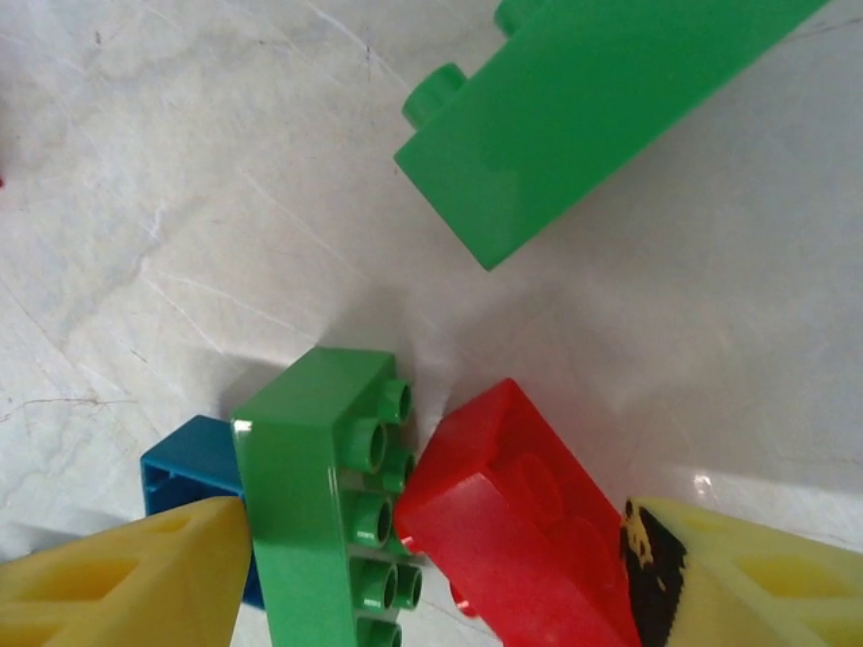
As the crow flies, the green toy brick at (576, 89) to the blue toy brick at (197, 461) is 98 millimetres.
